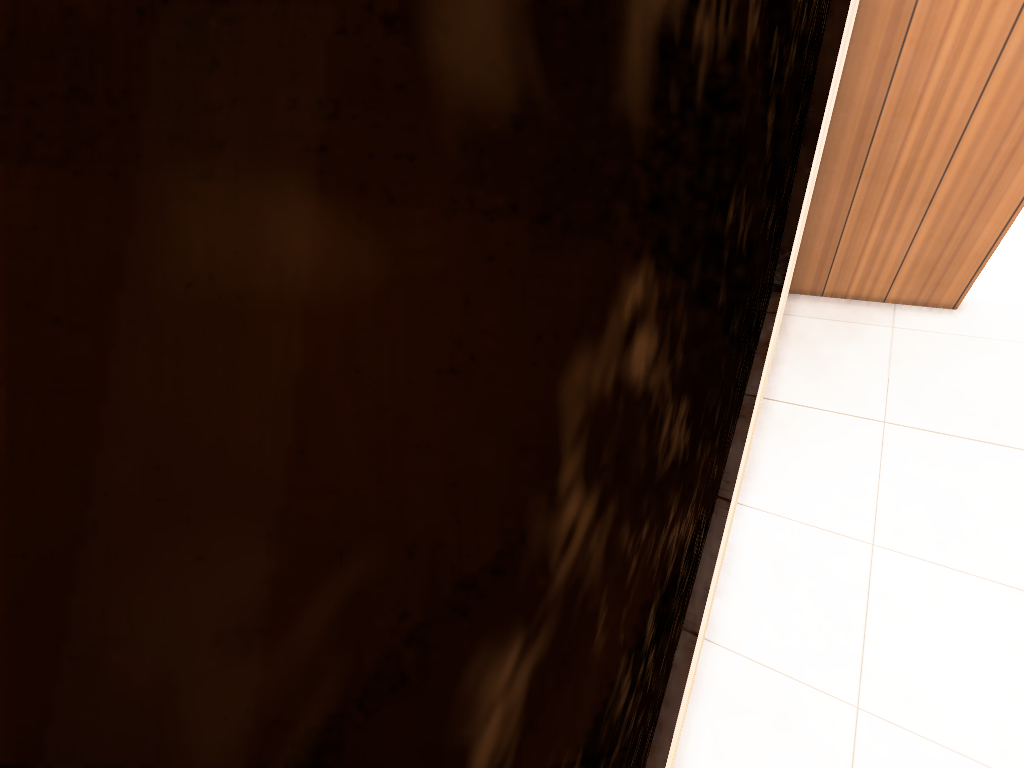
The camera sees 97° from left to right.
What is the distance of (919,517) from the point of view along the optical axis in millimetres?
1042

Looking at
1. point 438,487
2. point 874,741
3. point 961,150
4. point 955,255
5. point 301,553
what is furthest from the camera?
point 955,255

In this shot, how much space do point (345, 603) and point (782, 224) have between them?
4.599 ft

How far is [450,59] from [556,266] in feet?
0.17

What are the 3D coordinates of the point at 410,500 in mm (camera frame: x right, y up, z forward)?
(-18, -21, 82)

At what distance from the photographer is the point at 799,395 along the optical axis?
4.247 ft

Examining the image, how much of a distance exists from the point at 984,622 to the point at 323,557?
136.2 cm

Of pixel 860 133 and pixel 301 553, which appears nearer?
pixel 301 553

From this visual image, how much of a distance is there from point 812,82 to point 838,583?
1102mm

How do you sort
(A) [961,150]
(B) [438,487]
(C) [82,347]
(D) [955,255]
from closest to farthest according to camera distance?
(C) [82,347] < (B) [438,487] < (A) [961,150] < (D) [955,255]

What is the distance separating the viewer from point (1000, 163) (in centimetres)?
100.9

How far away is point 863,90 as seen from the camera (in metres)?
1.01

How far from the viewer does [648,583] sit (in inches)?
15.17

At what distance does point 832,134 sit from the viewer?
1.10 metres

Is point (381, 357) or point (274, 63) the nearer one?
point (274, 63)

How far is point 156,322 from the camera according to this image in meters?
0.04

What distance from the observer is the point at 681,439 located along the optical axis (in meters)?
0.37

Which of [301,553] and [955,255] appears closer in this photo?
[301,553]

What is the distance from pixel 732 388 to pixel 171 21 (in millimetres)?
887

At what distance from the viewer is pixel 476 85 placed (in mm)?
74

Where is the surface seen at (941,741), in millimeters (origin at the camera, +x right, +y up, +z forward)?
(786, -654, 831)

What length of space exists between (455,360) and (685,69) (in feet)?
0.53

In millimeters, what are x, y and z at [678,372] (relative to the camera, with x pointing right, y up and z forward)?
(108, 7, 295)
